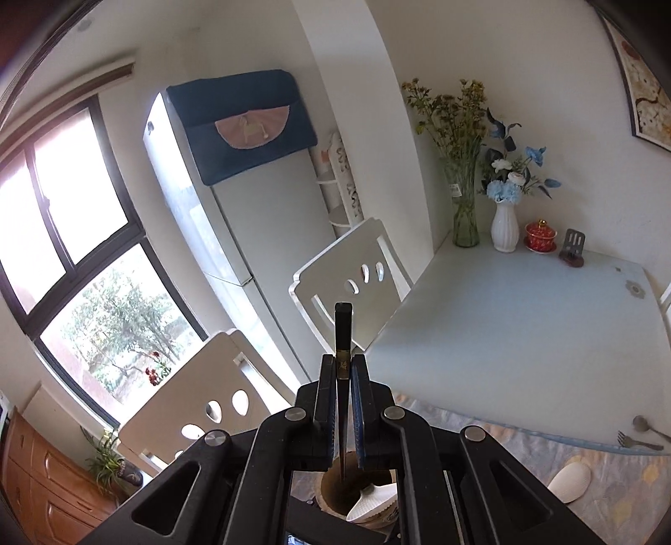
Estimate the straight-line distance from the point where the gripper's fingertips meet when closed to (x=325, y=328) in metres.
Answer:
0.47

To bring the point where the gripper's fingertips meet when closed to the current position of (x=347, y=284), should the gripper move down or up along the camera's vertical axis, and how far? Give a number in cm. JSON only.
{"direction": "up", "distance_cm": 6.7}

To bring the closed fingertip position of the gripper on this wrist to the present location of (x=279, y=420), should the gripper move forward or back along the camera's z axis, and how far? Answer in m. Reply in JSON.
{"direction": "back", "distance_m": 0.054}

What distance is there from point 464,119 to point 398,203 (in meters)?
0.36

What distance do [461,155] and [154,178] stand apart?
1.51 metres

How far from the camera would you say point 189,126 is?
0.63 meters

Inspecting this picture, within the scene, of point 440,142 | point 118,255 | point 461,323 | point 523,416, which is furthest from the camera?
point 118,255

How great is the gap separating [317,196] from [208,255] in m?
0.59

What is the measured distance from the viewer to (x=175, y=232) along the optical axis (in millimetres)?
1279

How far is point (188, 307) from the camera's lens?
4.837 ft

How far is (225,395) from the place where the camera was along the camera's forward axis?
1.479 ft

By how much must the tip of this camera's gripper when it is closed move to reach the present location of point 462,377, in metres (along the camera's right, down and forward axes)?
(0.233, 0.114, 0.293)

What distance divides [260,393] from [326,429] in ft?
1.65

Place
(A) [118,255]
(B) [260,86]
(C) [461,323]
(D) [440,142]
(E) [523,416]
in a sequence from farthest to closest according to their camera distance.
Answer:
1. (A) [118,255]
2. (B) [260,86]
3. (D) [440,142]
4. (C) [461,323]
5. (E) [523,416]

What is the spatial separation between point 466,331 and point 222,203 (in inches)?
35.88

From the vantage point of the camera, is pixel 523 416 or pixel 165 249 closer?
pixel 523 416

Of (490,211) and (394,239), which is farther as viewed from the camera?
(394,239)

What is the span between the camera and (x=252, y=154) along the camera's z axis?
0.84m

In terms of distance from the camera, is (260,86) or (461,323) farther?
(260,86)

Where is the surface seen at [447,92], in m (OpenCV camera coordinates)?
(0.326, -0.602, 0.529)

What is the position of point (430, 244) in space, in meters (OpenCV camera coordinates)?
(0.308, -0.172, 0.800)

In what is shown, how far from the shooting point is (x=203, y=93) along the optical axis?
0.60m

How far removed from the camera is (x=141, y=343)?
144.5 cm

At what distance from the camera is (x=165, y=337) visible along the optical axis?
5.071 feet

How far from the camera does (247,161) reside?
83.1 cm

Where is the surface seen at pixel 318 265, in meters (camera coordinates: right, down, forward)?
(-0.041, -0.071, 0.594)

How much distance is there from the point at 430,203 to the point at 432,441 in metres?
0.79
